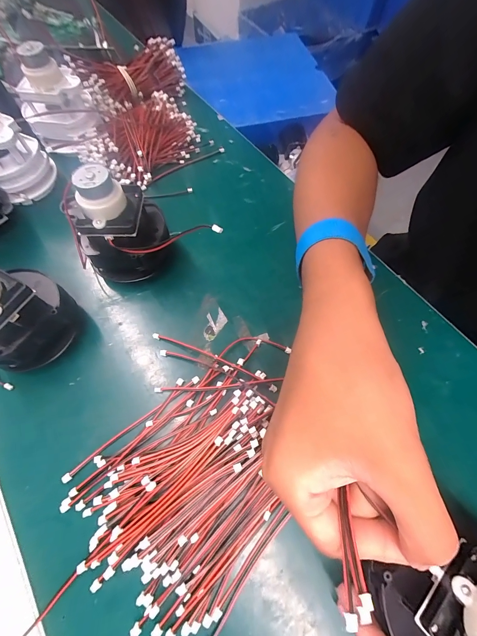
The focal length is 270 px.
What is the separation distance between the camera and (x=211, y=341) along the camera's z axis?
22.4cm

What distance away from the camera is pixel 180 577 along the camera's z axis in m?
0.159

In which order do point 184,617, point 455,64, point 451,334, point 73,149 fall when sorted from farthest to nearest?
point 73,149 → point 451,334 → point 455,64 → point 184,617

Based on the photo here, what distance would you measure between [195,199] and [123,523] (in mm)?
277

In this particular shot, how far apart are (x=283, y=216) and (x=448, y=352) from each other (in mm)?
190

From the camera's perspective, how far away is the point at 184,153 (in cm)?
30.3

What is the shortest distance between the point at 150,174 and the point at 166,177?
0.022 metres

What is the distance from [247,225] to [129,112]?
187mm

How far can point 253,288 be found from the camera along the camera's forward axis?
0.244m

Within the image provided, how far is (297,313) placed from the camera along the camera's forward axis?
0.777 feet

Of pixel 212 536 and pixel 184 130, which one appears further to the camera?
pixel 184 130

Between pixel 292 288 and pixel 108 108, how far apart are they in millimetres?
298

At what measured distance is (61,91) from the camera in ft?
0.858

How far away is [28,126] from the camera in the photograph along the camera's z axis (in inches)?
10.99

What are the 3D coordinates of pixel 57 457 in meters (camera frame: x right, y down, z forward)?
(-0.127, 0.097, 0.192)

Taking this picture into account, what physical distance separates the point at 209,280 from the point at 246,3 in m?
1.951

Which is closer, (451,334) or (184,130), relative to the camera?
(451,334)

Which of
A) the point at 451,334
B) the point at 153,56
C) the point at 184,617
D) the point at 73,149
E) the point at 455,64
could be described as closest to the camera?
the point at 184,617

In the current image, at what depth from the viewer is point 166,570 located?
0.526ft

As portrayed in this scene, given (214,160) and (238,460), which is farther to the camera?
(214,160)

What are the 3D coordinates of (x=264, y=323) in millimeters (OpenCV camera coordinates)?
(22, 4, 233)

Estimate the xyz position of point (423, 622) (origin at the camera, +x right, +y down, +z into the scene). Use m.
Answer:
(0.078, 0.129, 0.116)

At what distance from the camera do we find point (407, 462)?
110 mm
